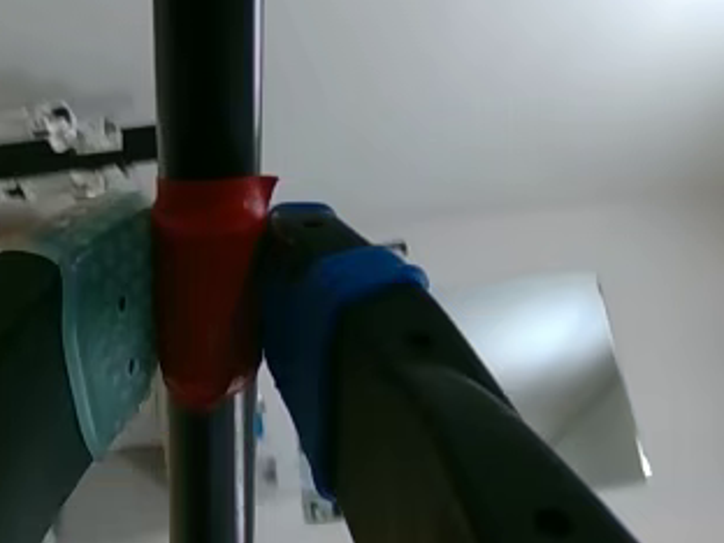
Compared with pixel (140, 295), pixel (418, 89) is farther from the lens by 2.1 m.
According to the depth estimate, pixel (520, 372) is 2.8 m from the camera.
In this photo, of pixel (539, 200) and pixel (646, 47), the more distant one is pixel (539, 200).
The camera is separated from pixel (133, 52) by 1.9 m.
